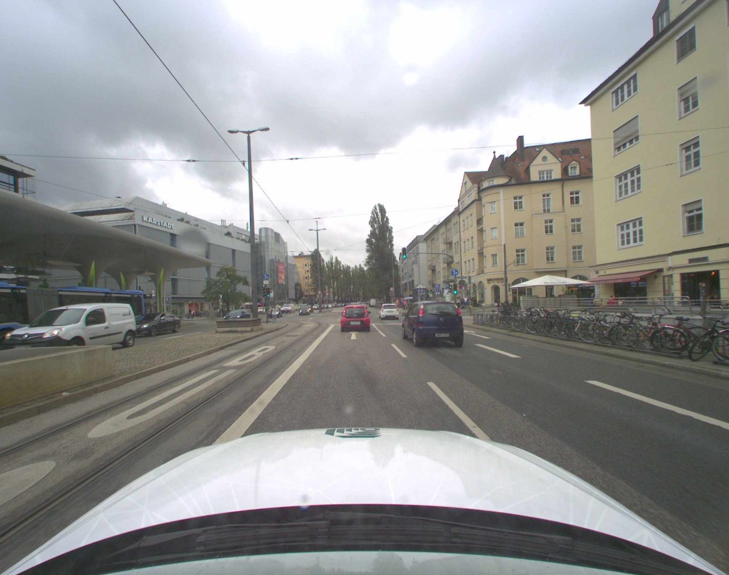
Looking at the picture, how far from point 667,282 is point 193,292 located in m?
77.9

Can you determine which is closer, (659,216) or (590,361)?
(590,361)

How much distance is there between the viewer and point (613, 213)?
27.3m

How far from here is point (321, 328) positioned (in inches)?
814

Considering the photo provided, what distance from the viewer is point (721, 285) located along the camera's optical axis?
730 inches

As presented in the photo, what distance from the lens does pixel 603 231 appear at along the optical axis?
28339mm

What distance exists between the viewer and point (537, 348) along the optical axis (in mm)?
11189

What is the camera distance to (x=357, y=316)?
17573 millimetres

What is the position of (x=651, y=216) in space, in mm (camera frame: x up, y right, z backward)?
(4749, 19431, -24038)

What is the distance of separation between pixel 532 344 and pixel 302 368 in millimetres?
8630

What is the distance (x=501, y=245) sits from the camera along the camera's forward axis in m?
49.2

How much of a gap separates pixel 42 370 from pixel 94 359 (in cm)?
110

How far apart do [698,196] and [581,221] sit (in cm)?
2901

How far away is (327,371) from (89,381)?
15.3 feet

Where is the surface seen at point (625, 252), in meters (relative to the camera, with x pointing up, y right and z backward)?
(2.51, 19.42, -26.19)

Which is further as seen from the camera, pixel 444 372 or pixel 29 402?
pixel 444 372

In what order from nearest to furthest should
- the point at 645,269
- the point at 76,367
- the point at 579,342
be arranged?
the point at 76,367
the point at 579,342
the point at 645,269

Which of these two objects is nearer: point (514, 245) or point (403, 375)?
point (403, 375)

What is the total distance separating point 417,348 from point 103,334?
1104 centimetres

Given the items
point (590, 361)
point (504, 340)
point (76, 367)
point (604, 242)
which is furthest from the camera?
point (604, 242)

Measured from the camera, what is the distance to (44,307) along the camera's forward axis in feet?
49.7

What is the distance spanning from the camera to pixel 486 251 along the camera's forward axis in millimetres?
50786

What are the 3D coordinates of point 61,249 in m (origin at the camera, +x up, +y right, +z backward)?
(2.96, -24.08, -25.43)
